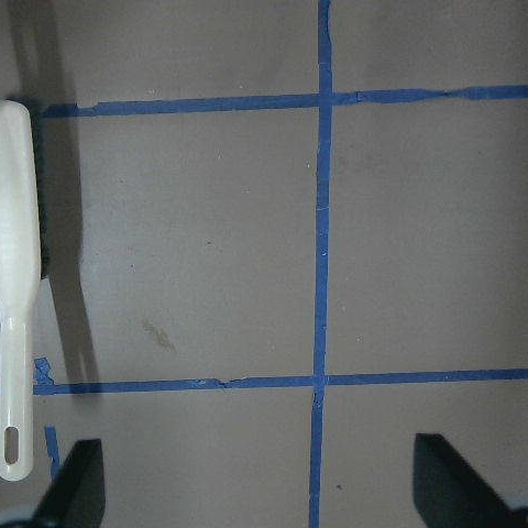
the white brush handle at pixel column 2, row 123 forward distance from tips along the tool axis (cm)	20.0
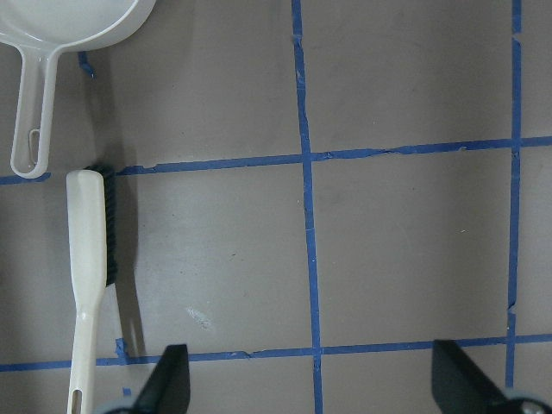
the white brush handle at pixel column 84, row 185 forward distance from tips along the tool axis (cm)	26.3
